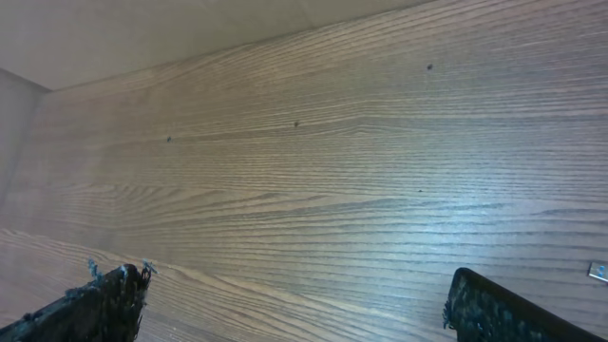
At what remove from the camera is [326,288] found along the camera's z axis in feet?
1.171

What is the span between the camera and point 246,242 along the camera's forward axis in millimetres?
424

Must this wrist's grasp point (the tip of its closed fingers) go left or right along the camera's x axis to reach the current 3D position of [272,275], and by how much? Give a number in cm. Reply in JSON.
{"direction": "left", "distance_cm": 3.7}

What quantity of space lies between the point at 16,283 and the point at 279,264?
67.9cm

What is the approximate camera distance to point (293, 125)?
440 mm

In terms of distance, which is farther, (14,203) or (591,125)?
(14,203)

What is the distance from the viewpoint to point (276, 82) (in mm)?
477

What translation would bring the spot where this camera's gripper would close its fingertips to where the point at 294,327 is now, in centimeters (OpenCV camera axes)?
(-0.9, 15.1, 26.7)

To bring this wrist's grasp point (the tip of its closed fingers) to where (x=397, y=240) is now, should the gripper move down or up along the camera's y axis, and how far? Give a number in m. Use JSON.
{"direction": "down", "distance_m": 0.042}

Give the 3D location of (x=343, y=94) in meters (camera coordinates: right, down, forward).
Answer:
(0.056, -0.101, 0.415)

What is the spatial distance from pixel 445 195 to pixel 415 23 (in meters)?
0.225

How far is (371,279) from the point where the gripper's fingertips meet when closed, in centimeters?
26.7

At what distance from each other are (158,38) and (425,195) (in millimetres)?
521

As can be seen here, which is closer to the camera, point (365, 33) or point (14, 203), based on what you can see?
point (365, 33)

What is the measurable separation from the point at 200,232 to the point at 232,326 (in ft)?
0.468

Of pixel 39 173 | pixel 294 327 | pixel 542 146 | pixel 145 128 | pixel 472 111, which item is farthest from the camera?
pixel 39 173

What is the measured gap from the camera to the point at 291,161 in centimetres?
42.6

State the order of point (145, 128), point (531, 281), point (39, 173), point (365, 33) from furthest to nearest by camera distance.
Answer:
point (39, 173) → point (145, 128) → point (365, 33) → point (531, 281)

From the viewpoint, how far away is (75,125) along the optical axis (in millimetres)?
743

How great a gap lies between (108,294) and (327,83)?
39.7 cm

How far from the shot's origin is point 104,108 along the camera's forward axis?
2.295 ft

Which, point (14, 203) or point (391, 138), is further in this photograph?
point (14, 203)

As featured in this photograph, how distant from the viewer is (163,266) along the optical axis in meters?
0.485

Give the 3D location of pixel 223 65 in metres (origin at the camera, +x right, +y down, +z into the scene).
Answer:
(-0.137, -0.185, 0.545)

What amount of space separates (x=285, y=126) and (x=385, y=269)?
0.764ft

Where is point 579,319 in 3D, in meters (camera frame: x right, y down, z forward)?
(0.229, 0.124, 0.253)

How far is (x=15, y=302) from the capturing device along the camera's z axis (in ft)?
2.165
